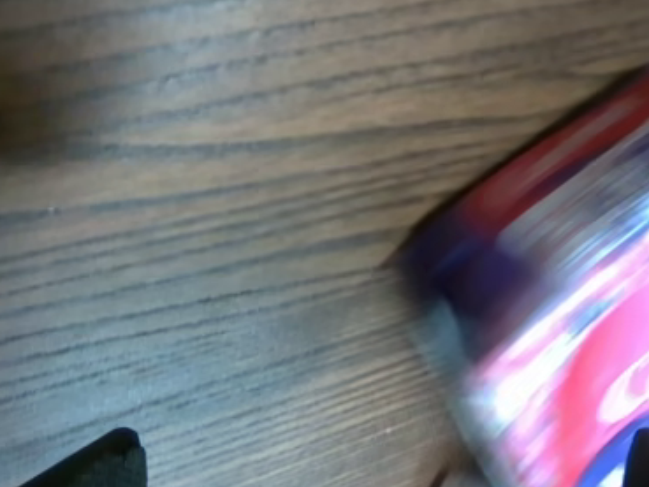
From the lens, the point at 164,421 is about 6.5 inches away.
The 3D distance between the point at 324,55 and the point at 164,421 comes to 4.3 inches.
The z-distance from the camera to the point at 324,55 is 5.6 inches.
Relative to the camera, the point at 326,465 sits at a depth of 7.6 inches.
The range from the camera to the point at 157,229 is 5.6 inches.
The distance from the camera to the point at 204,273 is 6.0 inches.
